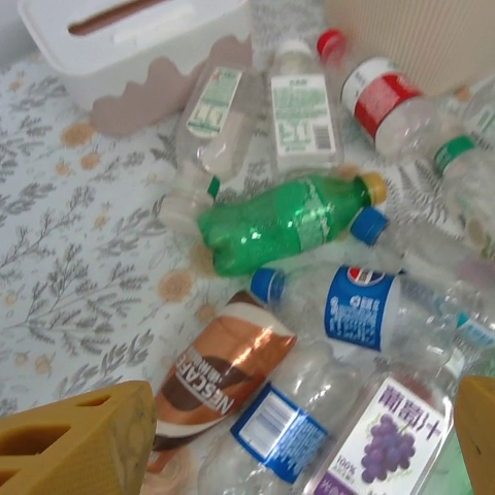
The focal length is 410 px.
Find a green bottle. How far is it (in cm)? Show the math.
Pixel: (282, 221)
Opposite edges: (208, 247), (371, 194)
Apparent size = sqrt((371 - 208)^2 + (247 - 194)^2) = 171 px
Real size ≈ 14.3 cm
Distance = focal length * real size / apparent size = 410 * 14.3 / 171 = 34.3 cm
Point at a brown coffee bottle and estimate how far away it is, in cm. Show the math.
Pixel: (225, 372)
Opposite edges: (181, 352), (240, 407)
Apparent size = sqrt((240 - 181)^2 + (407 - 352)^2) = 81 px
Real size ≈ 5.6 cm
Distance = focal length * real size / apparent size = 410 * 5.6 / 81 = 28.3 cm
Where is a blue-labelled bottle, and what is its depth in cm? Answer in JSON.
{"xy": [369, 307], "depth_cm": 27.7}
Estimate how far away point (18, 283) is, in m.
0.352
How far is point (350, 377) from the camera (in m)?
0.291
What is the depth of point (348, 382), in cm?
29.0
